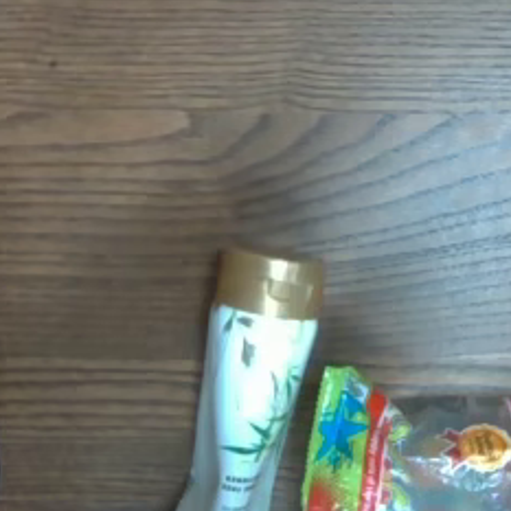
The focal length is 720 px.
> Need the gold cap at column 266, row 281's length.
4.6 cm
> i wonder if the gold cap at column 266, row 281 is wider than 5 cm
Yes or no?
no
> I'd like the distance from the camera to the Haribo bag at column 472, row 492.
30.6 cm
